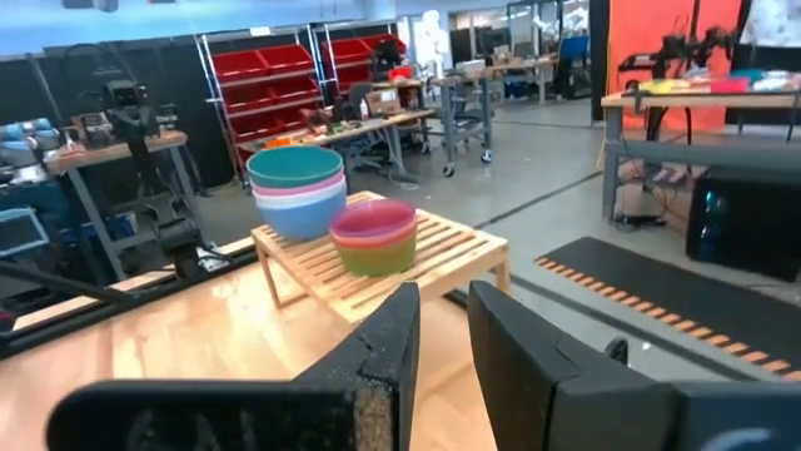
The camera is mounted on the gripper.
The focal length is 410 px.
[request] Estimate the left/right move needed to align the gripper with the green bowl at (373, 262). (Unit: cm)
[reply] left: 4.7
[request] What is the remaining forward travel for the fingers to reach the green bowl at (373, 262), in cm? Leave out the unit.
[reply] 36.4
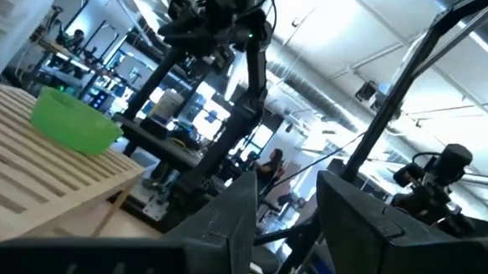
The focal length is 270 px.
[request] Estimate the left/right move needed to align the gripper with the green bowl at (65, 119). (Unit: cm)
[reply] left: 26.7
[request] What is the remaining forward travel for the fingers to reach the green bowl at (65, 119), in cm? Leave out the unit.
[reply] 23.7
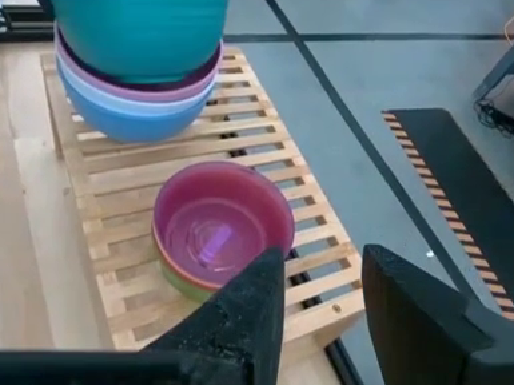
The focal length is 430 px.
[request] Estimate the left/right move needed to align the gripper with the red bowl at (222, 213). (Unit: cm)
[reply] left: 6.4
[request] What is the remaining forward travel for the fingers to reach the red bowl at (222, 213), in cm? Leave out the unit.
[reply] 27.5
